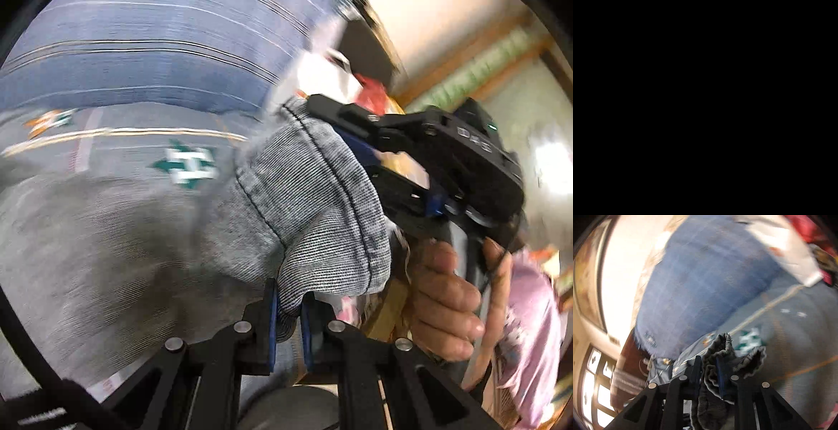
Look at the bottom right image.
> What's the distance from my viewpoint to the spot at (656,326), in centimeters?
approximately 63.5 centimetres
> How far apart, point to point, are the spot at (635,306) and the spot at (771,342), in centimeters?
approximately 112.1 centimetres
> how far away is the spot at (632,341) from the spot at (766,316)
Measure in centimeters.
approximately 120.9 centimetres
